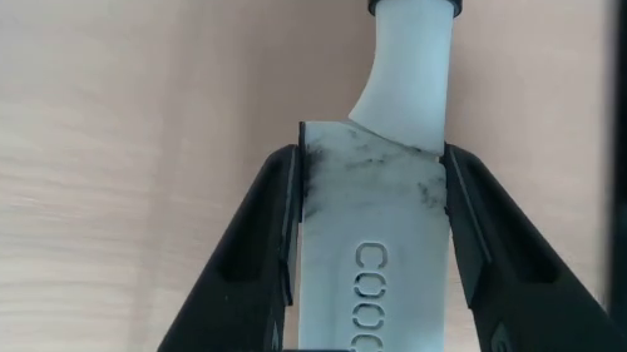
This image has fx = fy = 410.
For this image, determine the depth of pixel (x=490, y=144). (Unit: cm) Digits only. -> 18.7
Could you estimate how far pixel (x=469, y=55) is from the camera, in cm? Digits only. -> 19.4
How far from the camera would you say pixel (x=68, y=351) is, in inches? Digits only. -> 7.4
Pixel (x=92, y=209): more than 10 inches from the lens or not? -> No
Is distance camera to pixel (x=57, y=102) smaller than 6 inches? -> No
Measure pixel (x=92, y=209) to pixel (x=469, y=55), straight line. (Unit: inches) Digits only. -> 7.6
